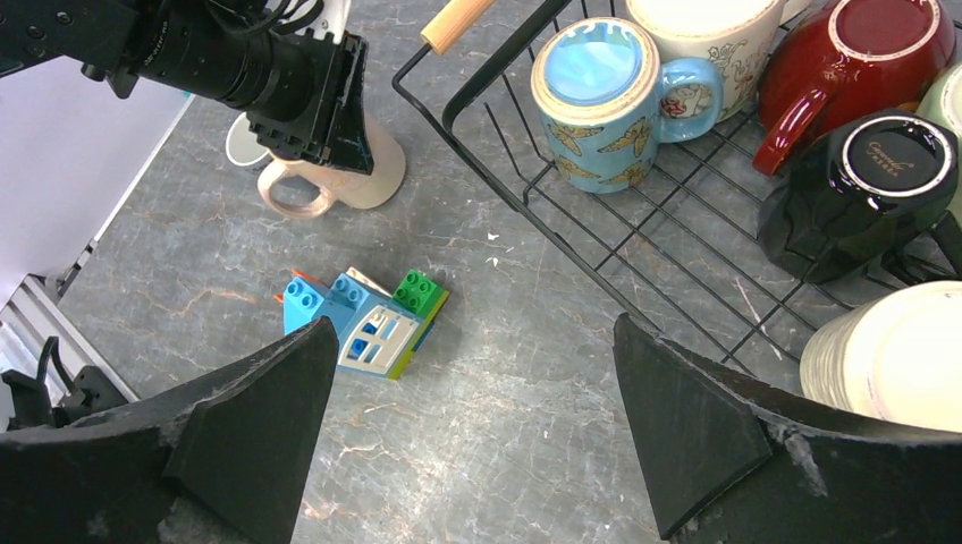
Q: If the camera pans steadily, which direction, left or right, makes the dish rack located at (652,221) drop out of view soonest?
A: Left.
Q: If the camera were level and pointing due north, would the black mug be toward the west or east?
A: East.
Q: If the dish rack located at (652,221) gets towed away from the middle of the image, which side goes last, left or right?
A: Left.
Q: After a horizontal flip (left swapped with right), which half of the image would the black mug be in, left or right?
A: Left.
